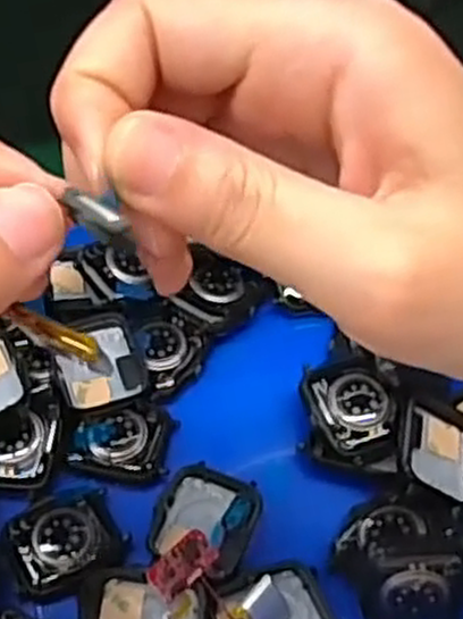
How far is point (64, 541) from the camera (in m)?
0.34
